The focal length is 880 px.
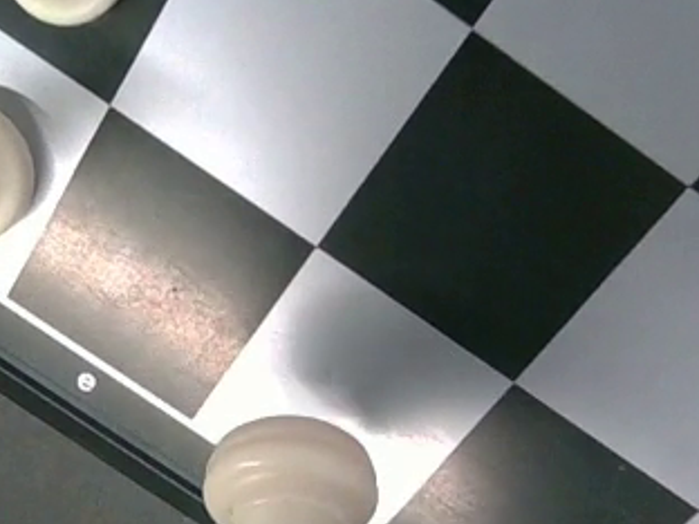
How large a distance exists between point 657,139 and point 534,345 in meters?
0.029

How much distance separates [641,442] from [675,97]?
4.4 cm

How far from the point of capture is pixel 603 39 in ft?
0.344

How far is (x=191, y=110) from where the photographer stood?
0.361 ft

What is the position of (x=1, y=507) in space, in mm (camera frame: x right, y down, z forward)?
(-62, 44, 148)

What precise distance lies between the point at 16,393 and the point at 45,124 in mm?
40

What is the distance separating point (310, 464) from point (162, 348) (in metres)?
0.036

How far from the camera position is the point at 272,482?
0.304 feet

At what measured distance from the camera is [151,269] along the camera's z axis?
11.7 centimetres

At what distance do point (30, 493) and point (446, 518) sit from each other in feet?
0.242

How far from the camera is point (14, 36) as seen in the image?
10.9cm

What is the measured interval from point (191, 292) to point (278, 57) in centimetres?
3.2

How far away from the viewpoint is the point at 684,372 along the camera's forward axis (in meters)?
0.115

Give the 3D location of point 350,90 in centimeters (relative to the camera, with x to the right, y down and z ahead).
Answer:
(0.0, -2.0, 10.8)

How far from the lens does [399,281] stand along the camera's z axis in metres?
0.114

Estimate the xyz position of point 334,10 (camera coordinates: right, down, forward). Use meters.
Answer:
(-0.002, -0.029, 0.106)

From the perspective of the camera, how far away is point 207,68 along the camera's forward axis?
0.109m

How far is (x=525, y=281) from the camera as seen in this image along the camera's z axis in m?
0.113
